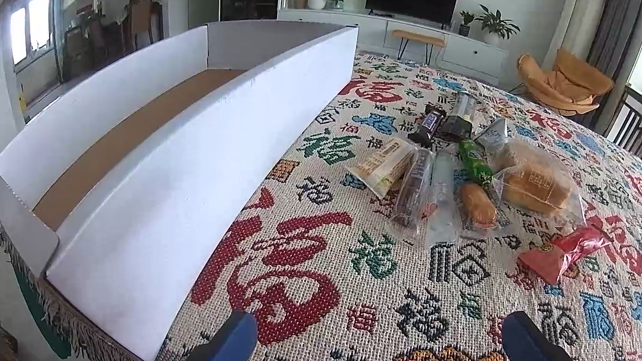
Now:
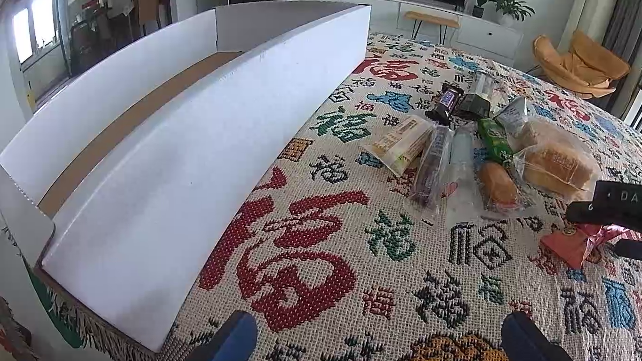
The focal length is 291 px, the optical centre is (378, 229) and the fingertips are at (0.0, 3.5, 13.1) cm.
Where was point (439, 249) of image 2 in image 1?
[420, 268]
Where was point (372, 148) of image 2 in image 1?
[356, 170]
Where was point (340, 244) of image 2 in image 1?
[325, 263]
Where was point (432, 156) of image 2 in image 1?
[413, 178]
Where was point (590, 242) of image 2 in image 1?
[567, 258]
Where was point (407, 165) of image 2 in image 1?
[390, 187]
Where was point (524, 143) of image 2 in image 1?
[503, 164]
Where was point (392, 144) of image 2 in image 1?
[375, 167]
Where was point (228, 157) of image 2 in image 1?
[219, 176]
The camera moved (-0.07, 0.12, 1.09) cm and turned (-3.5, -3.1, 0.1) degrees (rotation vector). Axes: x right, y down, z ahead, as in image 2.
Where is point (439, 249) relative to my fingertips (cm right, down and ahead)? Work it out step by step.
Match in image 1: (420, 268)
Lens distortion: small
Corrected for the turn = (420, 268) rotated by (3.5, 3.1, -0.1) degrees = (436, 250)
Disparity in x = 436 - 439 = -3 px, too small to triangulate
Depth by eye: about 20.1 cm
Right of the camera: about 4.4 cm
Down from the camera: about 1.4 cm
Offset = (right, down, depth) - fingertips = (4.4, 1.4, 20.1) - (0.0, 3.5, 13.1) = (4.4, -2.1, 7.0) cm
If I closed now, would that point be between the fingertips? no
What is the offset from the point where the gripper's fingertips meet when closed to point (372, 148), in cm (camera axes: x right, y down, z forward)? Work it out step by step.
Match in image 1: (356, 170)
Lens distortion: small
Corrected for the turn = (356, 170) rotated by (3.5, 3.1, -0.1) degrees = (371, 151)
Disparity in y = 151 - 148 = 3 px, too small to triangulate
Depth by eye: about 23.8 cm
Right of the camera: about -0.5 cm
Down from the camera: about -6.9 cm
Offset = (right, down, depth) - fingertips = (-0.5, -6.9, 23.8) - (0.0, 3.5, 13.1) = (-0.5, -10.4, 10.7) cm
If I closed now, would that point be between the fingertips? no
